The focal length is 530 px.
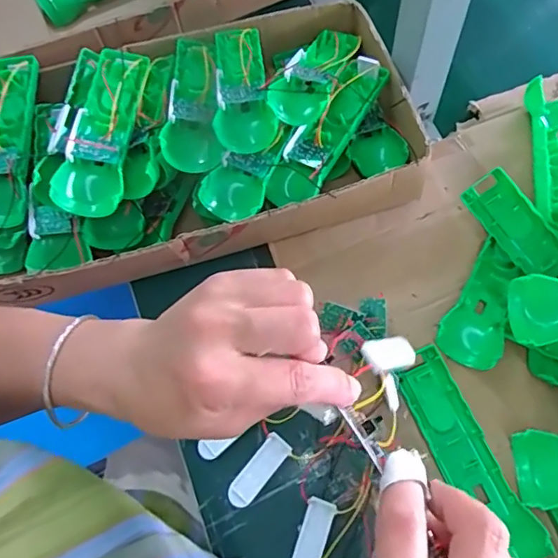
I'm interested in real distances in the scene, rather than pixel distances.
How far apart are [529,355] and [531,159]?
7.77 inches

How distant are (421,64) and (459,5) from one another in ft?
0.198

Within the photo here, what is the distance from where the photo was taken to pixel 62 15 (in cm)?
62.7

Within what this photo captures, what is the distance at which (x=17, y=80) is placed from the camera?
1.580 feet

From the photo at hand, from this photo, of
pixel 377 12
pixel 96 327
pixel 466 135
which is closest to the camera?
pixel 96 327

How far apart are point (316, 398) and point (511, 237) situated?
0.291m

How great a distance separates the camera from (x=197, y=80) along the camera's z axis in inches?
19.14

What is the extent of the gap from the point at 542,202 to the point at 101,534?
0.419m

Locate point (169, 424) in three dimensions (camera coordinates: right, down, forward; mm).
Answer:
(-46, 61, 235)

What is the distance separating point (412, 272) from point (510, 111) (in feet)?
0.746

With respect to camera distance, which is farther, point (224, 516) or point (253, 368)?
point (224, 516)

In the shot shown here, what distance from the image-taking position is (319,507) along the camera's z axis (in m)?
0.416

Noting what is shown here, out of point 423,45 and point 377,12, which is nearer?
point 423,45

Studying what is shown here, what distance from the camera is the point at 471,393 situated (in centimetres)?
42.8

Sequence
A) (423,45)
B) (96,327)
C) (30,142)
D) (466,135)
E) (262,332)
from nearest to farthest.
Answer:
(262,332) → (96,327) → (423,45) → (30,142) → (466,135)

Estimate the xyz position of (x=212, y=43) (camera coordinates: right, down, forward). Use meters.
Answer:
(-0.066, -0.235, 0.508)

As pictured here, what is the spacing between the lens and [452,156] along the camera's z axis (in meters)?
0.516

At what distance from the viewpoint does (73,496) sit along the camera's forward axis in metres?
0.272

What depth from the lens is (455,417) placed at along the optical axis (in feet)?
1.361

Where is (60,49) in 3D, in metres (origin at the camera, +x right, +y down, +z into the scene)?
(-0.221, -0.234, 0.528)

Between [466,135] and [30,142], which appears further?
[466,135]

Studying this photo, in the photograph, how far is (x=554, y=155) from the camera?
48.1 centimetres

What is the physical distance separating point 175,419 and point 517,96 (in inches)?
19.95
